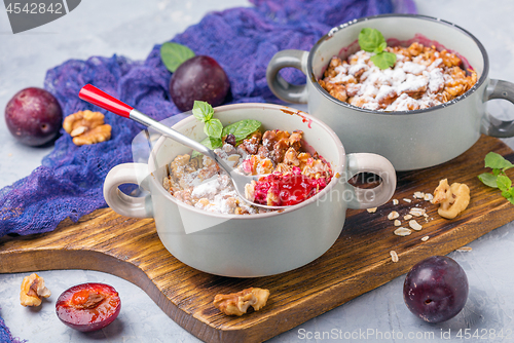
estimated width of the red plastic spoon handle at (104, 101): 1 cm
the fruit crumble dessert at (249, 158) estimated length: 11 cm
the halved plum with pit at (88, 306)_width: 4 cm
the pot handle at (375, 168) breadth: 3 cm
